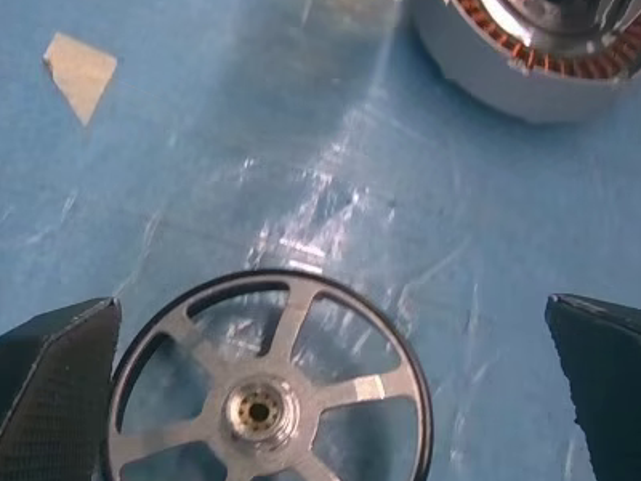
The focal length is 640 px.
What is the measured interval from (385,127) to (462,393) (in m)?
0.097

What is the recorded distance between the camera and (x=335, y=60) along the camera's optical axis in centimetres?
24.0

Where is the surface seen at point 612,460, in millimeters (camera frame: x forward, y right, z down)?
(84, 38, 29)

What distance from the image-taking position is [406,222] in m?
0.220

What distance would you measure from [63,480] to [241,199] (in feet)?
0.469

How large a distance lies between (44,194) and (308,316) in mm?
93

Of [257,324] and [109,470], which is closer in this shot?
[109,470]

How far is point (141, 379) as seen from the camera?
182 mm

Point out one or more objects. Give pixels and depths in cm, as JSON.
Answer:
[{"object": "housing", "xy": [547, 8], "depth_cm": 22.5}, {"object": "rotor", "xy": [266, 435], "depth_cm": 15.8}]

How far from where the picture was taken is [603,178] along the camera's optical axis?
0.245 m

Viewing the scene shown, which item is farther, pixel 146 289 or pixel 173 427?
pixel 146 289

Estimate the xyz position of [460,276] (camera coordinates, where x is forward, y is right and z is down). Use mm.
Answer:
(216, 46, 13)

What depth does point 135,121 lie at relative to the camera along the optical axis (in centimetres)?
21.4

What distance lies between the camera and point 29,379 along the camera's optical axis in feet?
0.221

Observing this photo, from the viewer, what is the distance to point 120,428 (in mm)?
165

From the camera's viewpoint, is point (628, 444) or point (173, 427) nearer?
point (628, 444)

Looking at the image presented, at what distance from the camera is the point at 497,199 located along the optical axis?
231mm

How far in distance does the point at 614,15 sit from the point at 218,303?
0.527 feet
